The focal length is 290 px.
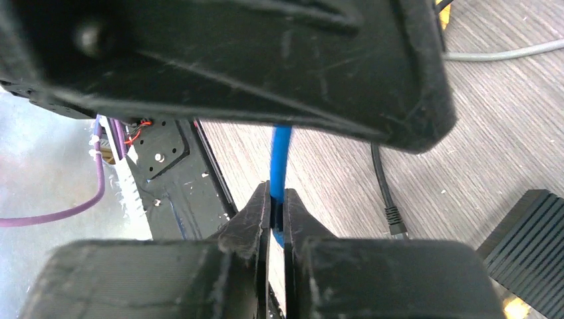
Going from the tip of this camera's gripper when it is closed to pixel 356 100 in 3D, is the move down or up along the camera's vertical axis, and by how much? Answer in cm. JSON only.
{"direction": "up", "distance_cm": 2.9}

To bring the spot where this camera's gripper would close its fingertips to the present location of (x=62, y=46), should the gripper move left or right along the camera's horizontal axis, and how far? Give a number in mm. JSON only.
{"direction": "left", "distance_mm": 34}

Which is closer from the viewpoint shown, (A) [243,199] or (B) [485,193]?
(B) [485,193]

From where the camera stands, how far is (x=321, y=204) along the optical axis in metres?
0.263

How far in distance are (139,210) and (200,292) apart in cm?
36.3

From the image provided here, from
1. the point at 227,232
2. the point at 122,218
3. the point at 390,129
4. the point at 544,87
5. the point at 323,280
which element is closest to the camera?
the point at 323,280

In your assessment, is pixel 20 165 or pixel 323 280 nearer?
pixel 323 280

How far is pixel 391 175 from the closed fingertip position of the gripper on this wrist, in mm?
132

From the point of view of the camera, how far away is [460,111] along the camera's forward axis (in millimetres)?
227

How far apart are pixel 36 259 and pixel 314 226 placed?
51.6 centimetres

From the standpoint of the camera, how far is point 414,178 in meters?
0.234

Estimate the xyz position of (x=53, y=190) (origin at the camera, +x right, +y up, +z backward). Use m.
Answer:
(-0.350, -0.045, -0.433)

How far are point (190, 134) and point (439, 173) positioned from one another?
0.853 feet

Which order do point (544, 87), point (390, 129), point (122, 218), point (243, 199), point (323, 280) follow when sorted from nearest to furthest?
point (323, 280) → point (390, 129) → point (544, 87) → point (243, 199) → point (122, 218)

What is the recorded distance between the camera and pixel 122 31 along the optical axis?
0.054 meters

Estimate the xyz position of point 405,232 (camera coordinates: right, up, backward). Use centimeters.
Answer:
(9.5, -5.7, -22.4)

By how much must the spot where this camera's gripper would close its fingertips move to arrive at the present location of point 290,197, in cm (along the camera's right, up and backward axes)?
(0.6, 0.1, 2.7)

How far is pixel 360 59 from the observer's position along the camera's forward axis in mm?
52

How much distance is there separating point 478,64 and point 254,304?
10.05 inches

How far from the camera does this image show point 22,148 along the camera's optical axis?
0.485 metres

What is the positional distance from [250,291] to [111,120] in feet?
1.399

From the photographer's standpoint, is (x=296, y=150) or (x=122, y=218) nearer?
(x=296, y=150)

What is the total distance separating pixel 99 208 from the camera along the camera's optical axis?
1.254ft

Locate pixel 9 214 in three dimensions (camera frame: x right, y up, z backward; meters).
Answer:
(-0.452, -0.090, -0.470)

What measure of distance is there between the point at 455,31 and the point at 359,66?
24.3cm

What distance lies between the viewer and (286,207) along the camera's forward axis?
111mm

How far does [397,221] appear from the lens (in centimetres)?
22.3
